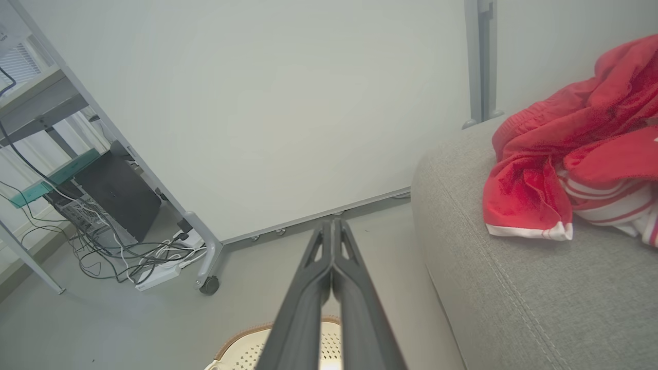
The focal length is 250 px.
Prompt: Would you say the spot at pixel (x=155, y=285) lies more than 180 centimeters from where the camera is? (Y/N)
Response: N.

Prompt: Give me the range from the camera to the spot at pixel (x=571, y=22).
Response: 57.3 centimeters.

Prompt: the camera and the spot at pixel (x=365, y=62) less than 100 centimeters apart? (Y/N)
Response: Y.

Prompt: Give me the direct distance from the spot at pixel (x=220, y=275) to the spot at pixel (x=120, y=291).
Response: 55.7 centimeters.

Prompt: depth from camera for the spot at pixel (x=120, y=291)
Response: 109.7 centimeters.

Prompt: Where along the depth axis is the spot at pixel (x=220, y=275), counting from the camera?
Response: 94.8 centimeters.

